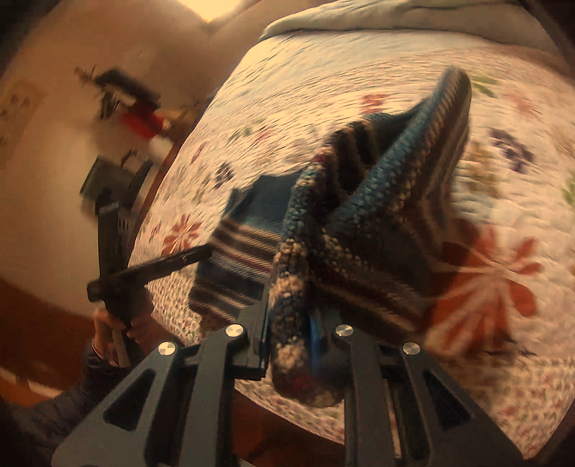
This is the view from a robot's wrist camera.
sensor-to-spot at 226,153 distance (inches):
23.1
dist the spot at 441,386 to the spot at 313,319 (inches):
2.4
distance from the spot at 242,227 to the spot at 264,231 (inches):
2.2
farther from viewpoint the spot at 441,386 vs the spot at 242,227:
spot at 242,227
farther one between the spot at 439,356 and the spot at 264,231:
spot at 264,231
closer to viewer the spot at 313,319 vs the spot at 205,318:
spot at 313,319
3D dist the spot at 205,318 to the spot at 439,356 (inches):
15.0
